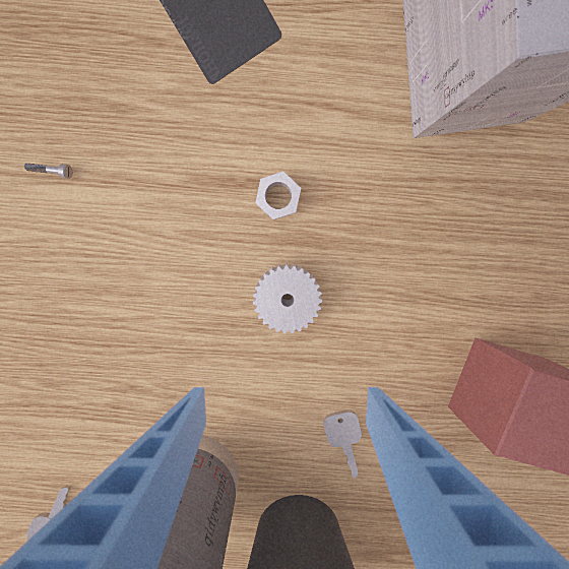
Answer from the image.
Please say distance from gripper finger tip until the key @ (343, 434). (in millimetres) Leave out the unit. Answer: 143
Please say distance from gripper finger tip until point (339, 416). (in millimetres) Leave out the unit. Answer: 135
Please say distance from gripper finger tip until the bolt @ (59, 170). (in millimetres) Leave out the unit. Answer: 202
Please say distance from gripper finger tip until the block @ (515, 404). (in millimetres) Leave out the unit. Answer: 144
